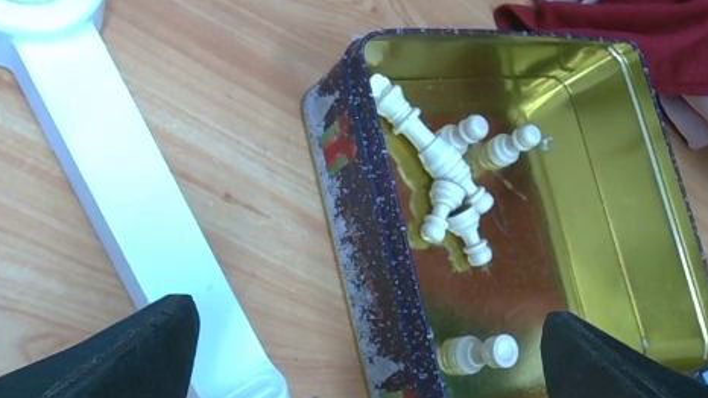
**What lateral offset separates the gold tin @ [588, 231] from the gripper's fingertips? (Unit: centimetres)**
11.6 cm right or so.

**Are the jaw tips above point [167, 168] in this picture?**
No.

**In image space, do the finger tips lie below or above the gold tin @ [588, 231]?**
The finger tips appear below the gold tin @ [588, 231] in the shot.

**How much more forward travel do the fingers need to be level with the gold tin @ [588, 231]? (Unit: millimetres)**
151 mm more.

